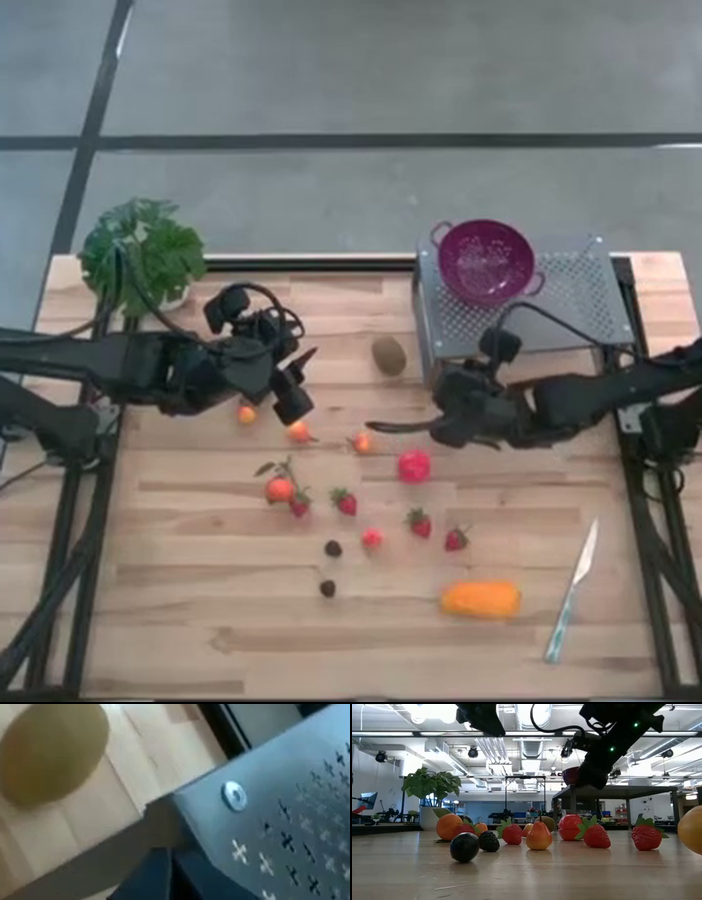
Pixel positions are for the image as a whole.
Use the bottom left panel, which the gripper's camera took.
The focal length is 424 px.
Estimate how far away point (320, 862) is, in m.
0.138
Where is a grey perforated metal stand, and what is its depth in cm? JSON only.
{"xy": [309, 865], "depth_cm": 13.3}
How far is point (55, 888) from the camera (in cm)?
16.9
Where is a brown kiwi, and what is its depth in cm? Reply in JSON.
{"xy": [50, 746], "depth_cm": 21.4}
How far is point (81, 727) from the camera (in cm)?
22.4
